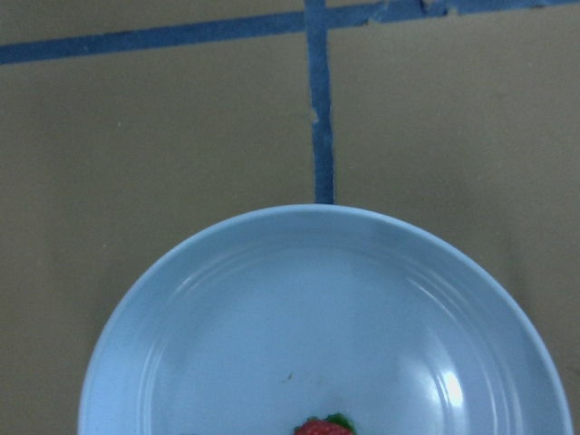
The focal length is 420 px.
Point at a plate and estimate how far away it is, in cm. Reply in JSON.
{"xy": [293, 313], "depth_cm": 18.9}
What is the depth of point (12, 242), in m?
0.206
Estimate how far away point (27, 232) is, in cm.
20.5
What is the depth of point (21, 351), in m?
0.206
